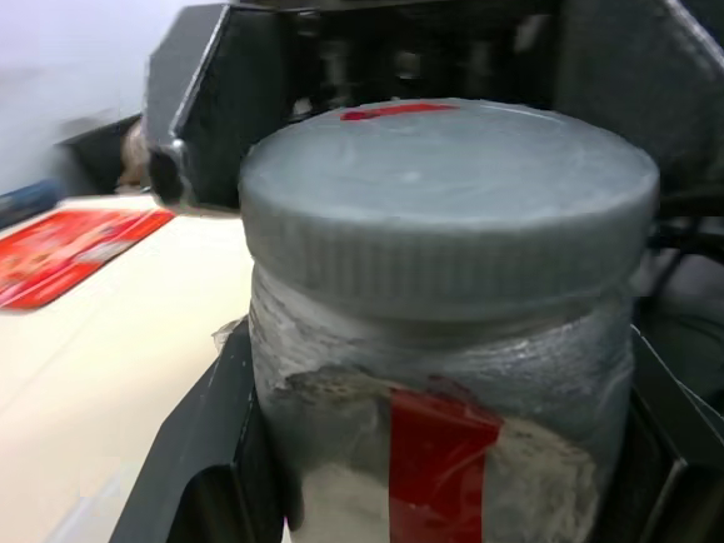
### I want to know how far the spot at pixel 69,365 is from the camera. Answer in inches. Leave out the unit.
15.2

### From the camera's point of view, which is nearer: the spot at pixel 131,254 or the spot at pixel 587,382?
spot at pixel 587,382

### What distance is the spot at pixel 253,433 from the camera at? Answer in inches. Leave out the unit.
2.4

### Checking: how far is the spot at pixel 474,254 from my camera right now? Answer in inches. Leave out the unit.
2.1

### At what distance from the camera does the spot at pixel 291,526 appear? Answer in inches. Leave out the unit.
2.8

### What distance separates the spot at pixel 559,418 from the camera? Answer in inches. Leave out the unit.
2.2

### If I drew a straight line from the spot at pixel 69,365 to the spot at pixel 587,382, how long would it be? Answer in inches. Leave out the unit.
16.7

